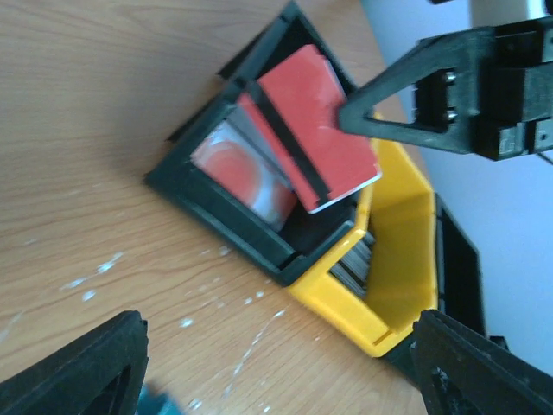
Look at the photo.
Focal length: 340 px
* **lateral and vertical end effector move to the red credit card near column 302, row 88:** 1.4 cm right and 5.2 cm up
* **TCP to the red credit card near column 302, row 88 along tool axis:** 14.2 cm
